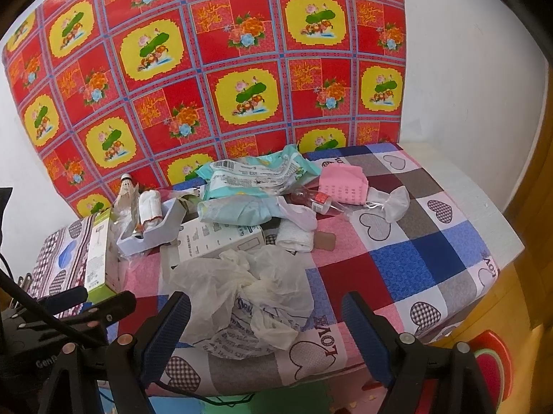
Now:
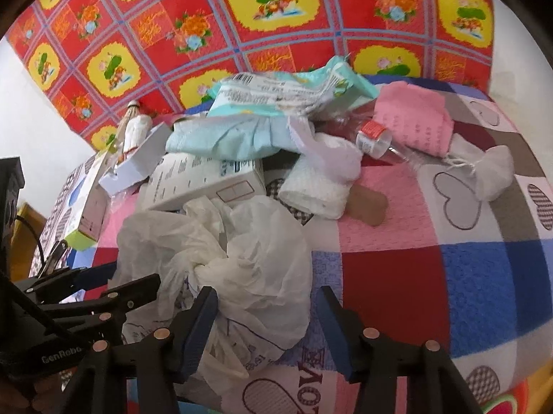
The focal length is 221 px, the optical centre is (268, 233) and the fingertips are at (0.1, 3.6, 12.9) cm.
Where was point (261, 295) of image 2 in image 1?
[287, 294]
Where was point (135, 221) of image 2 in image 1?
[191, 265]
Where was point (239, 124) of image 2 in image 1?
[249, 203]
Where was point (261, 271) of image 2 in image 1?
[283, 282]
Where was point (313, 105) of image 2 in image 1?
[284, 187]
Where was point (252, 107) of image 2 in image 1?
[244, 189]
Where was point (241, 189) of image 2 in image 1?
[253, 242]
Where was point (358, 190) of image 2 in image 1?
[318, 233]
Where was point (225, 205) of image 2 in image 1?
[247, 252]
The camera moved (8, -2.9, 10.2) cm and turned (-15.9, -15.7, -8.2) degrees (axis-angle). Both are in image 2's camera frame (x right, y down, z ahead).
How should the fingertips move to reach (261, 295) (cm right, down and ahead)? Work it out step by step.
Match in image 1: (287, 294)
Lens distortion: small
Corrected for the turn = (287, 294) rotated by (15.9, 15.7, 8.2) degrees = (344, 239)
Disparity in x = 344 - 261 = 83 px
Pixels from centre = 344 - 268 = 76 px
Depth = (focal length * move right - pixels from centre * move ahead) / disparity = (221 * 8 - 76 * 10.2) / 83 = (1768 - 775.2) / 83 = 992.8 / 83 = 12.0 cm
Right of the camera = (x - centre x) * depth / focal length = (261 - 268) * 12.0 / 221 = -0.4 cm
Down from the camera = (y - centre y) * depth / focal length = (295 - 233) * 12.0 / 221 = 3.4 cm
Offset = (right, down, depth) - fingertips = (-0.4, 3.4, 12.0) - (0.1, 3.6, 12.9) = (-0.5, -0.2, -0.9) cm
If I closed now, would that point be between the fingertips? yes
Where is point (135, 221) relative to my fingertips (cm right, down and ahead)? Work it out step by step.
Match in image 1: (191, 265)
Lens distortion: too large to triangulate
Depth ~ 14.4 cm
Right of the camera ~ -9.9 cm
Down from the camera ~ -0.9 cm
Offset = (right, down, depth) - fingertips = (-9.9, -0.9, 14.4) - (0.1, 3.6, 12.9) = (-10.0, -4.5, 1.5) cm
If I closed now, would that point be between the fingertips? no
